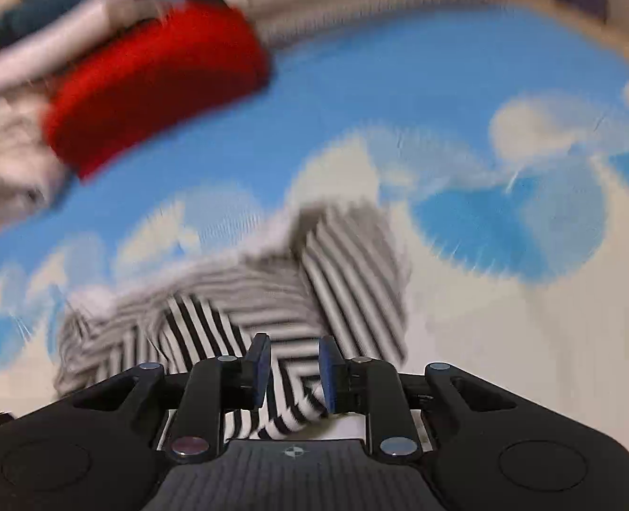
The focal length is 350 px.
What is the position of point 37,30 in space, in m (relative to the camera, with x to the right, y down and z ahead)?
(-0.751, -0.630, 0.594)

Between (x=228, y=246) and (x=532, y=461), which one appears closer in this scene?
(x=532, y=461)

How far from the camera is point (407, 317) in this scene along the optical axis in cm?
30.8

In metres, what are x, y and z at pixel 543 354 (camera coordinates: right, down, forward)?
(0.199, 0.084, 0.251)

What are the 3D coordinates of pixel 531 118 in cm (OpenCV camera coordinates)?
(32.8, -20.5, 43.0)

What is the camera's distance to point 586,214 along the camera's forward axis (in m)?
0.311

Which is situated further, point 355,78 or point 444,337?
point 355,78

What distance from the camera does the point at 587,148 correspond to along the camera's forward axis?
1.187 ft

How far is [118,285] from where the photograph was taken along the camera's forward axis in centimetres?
47.2

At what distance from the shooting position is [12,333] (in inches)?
19.79

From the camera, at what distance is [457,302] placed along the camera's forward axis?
31.0 centimetres

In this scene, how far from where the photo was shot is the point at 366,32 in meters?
0.824

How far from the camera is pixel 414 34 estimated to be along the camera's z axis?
0.745m

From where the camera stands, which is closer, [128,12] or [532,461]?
[532,461]

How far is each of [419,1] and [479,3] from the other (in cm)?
20.7

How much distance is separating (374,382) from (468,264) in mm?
282

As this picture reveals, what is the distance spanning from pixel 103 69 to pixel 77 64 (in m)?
0.128

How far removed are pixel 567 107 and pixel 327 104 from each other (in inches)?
16.84

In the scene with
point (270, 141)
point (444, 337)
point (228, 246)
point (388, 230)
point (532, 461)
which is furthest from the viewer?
point (270, 141)

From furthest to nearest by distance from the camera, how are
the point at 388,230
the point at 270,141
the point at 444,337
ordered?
the point at 270,141 → the point at 388,230 → the point at 444,337

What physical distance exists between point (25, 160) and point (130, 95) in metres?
0.397

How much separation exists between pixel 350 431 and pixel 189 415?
22.8 centimetres

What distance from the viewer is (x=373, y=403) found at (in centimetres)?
7.3
